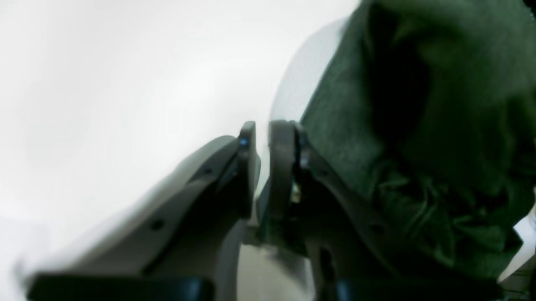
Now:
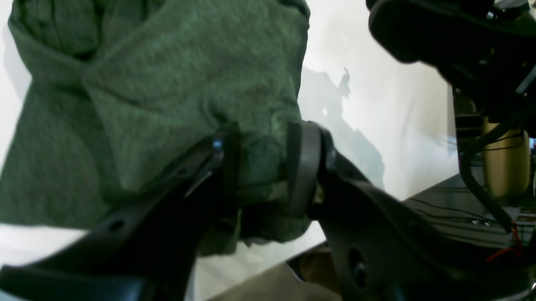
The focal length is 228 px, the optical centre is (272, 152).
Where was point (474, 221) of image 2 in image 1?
out of view
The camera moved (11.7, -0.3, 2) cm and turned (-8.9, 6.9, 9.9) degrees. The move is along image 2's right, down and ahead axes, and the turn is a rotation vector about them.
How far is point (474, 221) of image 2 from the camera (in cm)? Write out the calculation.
In image 1: out of view, so can't triangulate
Depth by eye ≈ 67.9 cm
